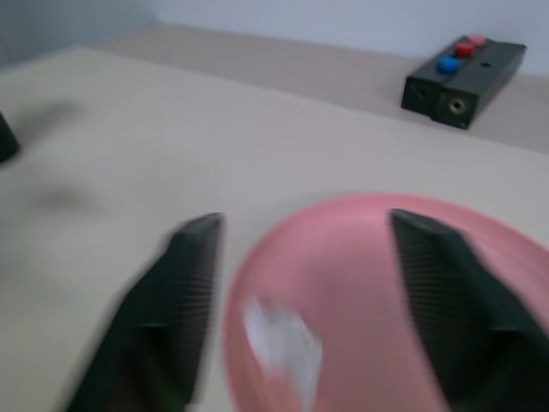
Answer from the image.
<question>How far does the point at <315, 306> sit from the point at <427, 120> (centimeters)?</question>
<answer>28</answer>
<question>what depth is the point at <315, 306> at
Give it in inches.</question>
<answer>8</answer>
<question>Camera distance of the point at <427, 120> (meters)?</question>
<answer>0.38</answer>
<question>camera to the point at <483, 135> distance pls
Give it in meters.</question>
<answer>0.35</answer>
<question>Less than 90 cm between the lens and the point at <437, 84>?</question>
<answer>yes</answer>
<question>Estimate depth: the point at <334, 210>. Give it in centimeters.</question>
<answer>24</answer>
